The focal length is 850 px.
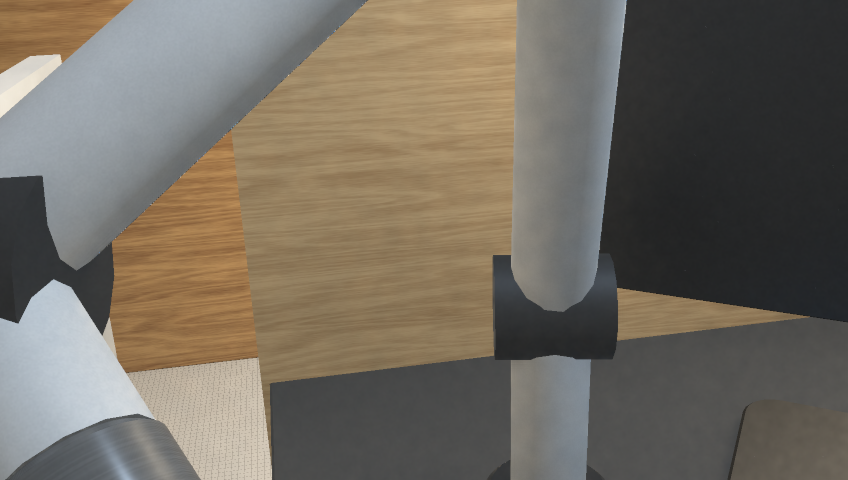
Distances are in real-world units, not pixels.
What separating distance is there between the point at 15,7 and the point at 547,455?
67.17 inches

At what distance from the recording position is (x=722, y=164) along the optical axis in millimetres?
509

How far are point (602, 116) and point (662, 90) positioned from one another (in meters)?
0.159

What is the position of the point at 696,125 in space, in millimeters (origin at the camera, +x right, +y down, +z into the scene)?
(164, -69, 508)

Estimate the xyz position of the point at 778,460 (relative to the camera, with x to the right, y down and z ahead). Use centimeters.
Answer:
(23.8, 14.8, 56.7)

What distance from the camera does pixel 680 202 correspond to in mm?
528

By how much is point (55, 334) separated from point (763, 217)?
42.3 cm

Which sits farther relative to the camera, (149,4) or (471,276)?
(471,276)

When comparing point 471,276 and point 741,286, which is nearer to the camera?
point 741,286

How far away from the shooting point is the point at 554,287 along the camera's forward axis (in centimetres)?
42.9

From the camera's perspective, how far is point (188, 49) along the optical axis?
230 millimetres

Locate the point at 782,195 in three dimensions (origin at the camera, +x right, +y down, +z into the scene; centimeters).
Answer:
(21.2, -2.6, 50.0)

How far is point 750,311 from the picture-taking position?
2.774 feet

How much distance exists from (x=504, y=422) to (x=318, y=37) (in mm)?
444

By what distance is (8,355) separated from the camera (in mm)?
202

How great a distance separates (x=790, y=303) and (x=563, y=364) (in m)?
0.165

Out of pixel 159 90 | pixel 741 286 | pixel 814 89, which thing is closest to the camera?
pixel 159 90

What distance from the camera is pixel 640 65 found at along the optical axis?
510mm

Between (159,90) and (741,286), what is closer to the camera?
(159,90)

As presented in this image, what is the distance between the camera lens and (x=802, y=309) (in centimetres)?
51.8

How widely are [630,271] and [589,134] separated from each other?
0.209 m

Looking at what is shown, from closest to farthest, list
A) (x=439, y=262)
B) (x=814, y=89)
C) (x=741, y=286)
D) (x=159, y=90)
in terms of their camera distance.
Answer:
(x=159, y=90)
(x=814, y=89)
(x=741, y=286)
(x=439, y=262)

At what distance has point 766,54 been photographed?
478mm
